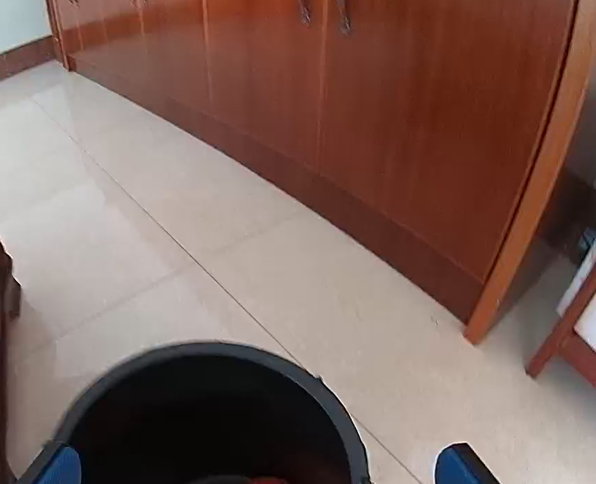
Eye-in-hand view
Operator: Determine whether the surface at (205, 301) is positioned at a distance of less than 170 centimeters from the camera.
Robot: Yes
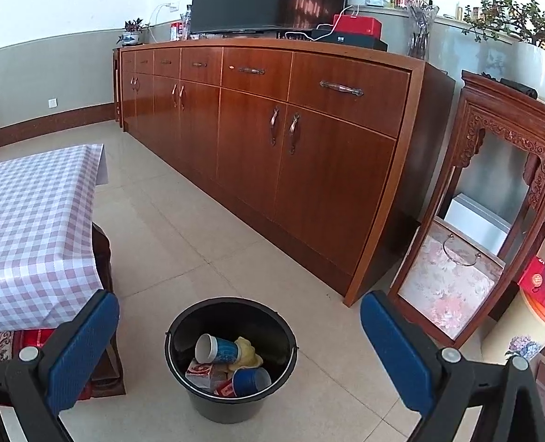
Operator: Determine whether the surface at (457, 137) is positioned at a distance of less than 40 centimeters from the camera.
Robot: No
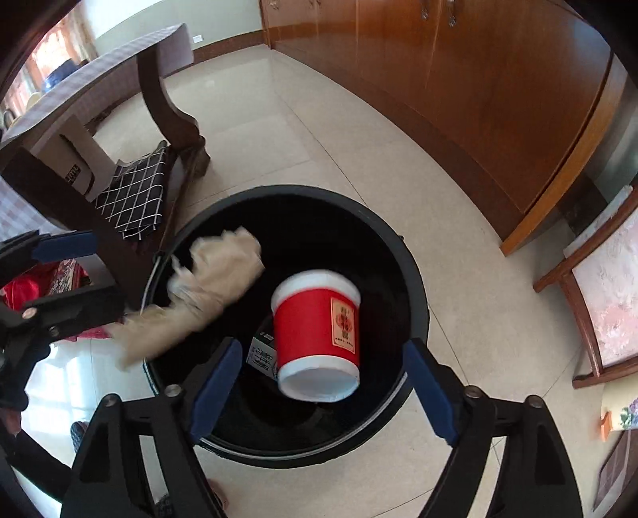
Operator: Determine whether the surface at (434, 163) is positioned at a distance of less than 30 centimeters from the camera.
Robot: No
